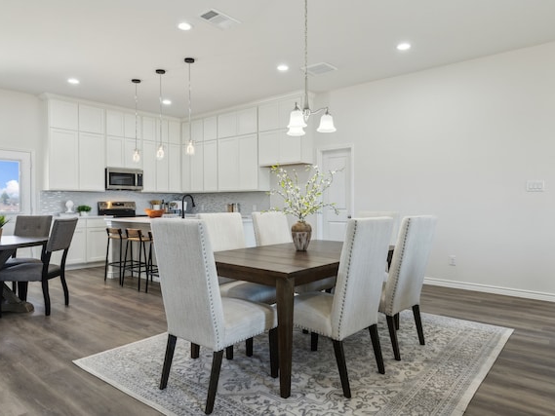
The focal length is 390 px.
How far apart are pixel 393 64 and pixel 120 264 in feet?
14.2

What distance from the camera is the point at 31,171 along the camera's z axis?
607cm

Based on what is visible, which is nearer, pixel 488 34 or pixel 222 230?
pixel 222 230

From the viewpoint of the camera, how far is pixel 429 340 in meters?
3.00

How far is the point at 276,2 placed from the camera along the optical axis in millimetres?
3293

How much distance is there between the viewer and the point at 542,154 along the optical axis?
4.21m

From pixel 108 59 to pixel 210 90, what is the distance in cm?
161

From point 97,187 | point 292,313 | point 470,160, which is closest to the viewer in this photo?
point 292,313

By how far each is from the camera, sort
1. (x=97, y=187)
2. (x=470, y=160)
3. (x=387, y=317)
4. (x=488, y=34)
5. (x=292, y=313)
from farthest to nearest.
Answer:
1. (x=97, y=187)
2. (x=470, y=160)
3. (x=488, y=34)
4. (x=387, y=317)
5. (x=292, y=313)

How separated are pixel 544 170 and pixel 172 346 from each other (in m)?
4.20

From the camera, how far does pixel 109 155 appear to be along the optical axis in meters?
6.70

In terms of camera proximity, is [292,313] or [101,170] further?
[101,170]

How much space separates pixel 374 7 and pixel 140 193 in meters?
5.64

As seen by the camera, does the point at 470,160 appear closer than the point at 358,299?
No

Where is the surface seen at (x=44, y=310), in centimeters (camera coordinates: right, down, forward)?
(-234, 103, 388)

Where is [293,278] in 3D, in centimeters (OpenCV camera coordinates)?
(8, 37, 207)

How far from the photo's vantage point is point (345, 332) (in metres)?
2.17

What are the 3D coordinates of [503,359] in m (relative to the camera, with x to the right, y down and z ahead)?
(1.54, 1.03, 2.64)

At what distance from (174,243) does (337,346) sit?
1.05 metres

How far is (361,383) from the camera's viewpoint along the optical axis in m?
2.31

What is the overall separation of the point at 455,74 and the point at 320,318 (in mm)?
3913

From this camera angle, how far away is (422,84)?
5.00 m

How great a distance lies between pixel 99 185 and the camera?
6602 mm
